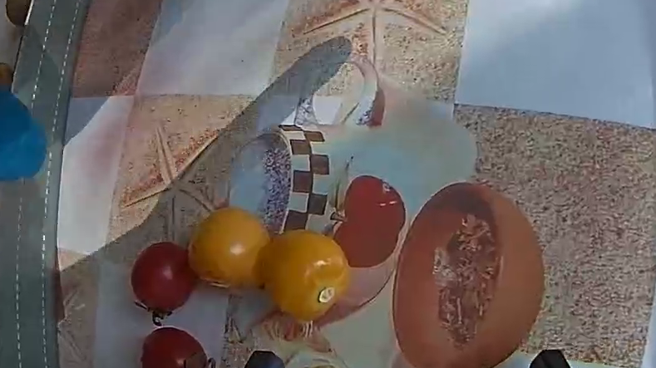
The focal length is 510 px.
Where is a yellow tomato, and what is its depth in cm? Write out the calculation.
Location: (303, 267)
Opposite edges: (269, 241), (336, 300)
Apparent size = √((336 − 269)² + (300 − 241)²) = 89 px
Real size ≈ 2.4 cm
Depth = focal length × real size / apparent size = 510 × 2.4 / 89 = 13.8 cm
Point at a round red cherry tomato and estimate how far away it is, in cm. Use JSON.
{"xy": [160, 275], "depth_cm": 14.6}
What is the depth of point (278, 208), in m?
0.15
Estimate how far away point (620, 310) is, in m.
0.13
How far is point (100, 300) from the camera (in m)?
0.17
